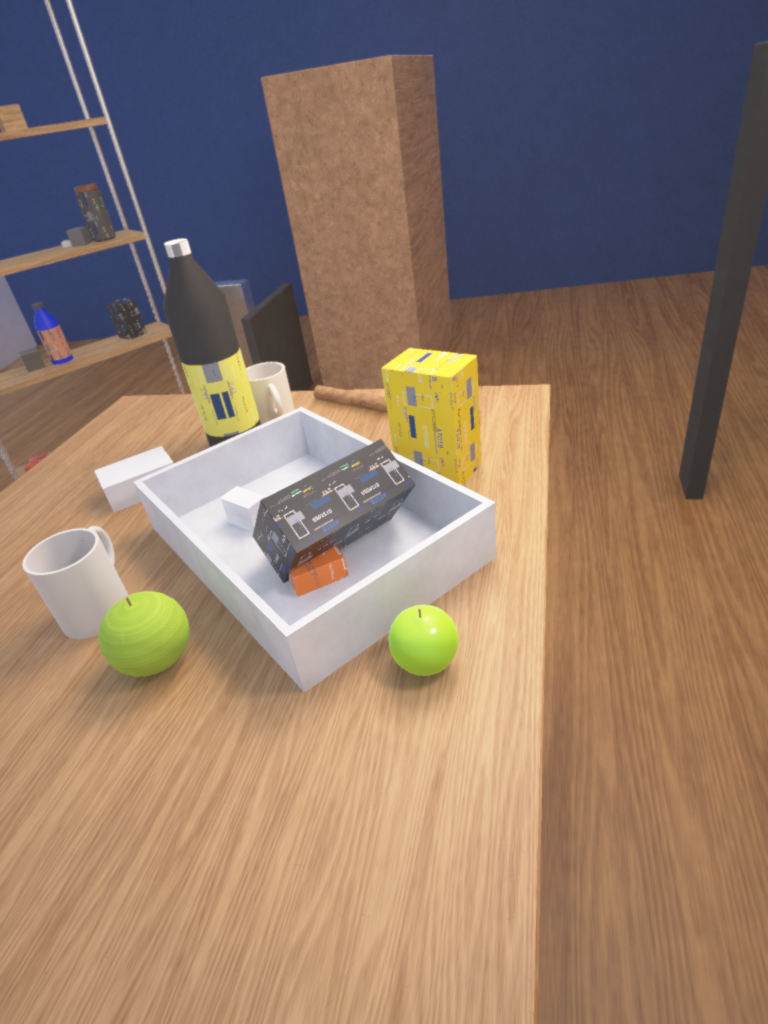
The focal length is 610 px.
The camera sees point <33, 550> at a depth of 64.5 centimeters.
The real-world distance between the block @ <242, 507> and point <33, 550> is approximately 23.1 centimeters.
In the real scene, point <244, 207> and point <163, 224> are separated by 55.5 centimeters, point to point.
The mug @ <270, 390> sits 98.5 centimeters from the camera.
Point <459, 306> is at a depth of 390.0 centimeters.
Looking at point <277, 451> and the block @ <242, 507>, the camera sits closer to the block @ <242, 507>.
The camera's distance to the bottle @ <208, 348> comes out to 85.1 centimeters.
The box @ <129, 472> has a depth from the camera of 86.7 centimeters.
